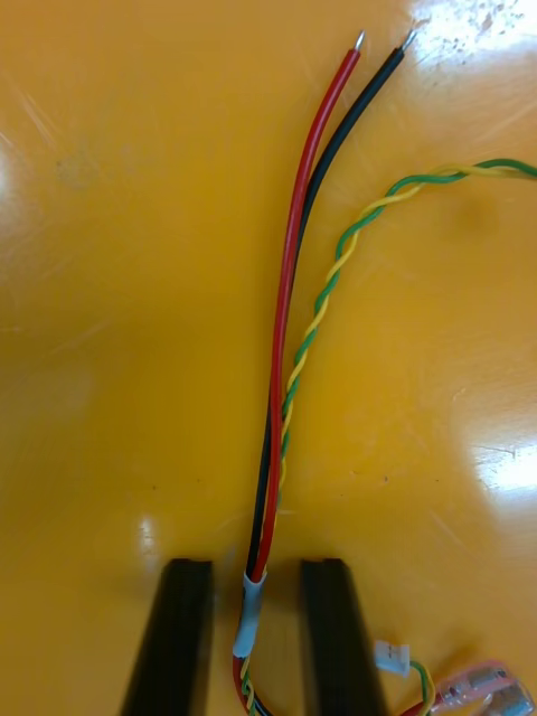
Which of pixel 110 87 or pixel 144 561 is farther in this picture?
pixel 144 561

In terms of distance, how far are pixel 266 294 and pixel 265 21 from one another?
42mm

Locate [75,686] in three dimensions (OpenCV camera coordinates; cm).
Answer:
(-4.7, 8.5, 11.2)

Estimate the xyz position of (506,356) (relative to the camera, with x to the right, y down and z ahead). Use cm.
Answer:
(4.7, 0.0, 8.4)

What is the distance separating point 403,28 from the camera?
66 millimetres

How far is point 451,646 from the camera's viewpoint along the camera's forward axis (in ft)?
0.35

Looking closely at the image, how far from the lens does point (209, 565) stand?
0.10m

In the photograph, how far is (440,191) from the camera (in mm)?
74

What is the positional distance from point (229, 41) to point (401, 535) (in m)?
0.10

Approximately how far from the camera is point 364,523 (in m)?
0.10

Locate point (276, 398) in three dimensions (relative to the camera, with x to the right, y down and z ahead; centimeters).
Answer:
(0.3, 0.8, 8.4)

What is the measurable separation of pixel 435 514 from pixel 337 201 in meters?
0.07

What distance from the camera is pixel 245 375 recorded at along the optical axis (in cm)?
8.5

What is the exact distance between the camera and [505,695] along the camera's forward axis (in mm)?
108

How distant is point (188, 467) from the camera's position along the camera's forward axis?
3.59 inches

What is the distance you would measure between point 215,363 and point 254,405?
1.1cm

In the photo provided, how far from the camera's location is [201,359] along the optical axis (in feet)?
0.27

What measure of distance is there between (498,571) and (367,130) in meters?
0.10

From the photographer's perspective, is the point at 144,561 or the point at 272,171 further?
the point at 144,561

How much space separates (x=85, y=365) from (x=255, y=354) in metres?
0.03
